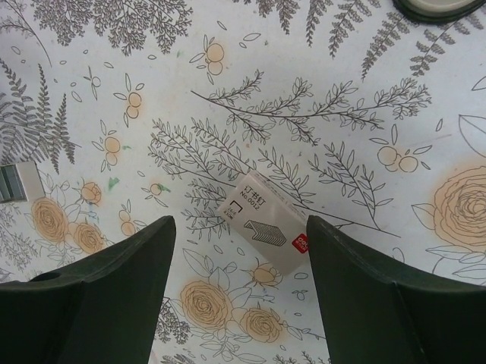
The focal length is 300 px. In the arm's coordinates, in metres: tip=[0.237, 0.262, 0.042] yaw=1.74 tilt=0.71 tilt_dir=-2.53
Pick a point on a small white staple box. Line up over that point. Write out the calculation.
Small white staple box: at (255, 208)
Going straight down, the gripper lands at: (250, 214)
Offset right in the picture ≈ 0.004 m
Offset up in the picture ≈ 0.003 m
Picture right, in the arm's axes = (cos(yaw), sin(yaw)) = (cos(1.74), sin(1.74)) = (-0.168, 0.986)
Picture up, in the arm's axes = (-sin(yaw), cos(yaw)) = (-0.986, -0.168)
Move = offset right × picture right + offset up × picture up = 0.004 × (-0.168, 0.986) + 0.003 × (-0.986, -0.168) = (-0.004, 0.003) m
New position = tip + move = (0.237, 0.262) + (-0.004, 0.003) = (0.233, 0.265) m
Distance to move = √((-0.004)² + 0.003²) = 0.005 m
Lined up before the move (within 0.02 m)? 0.005 < 0.02, so yes
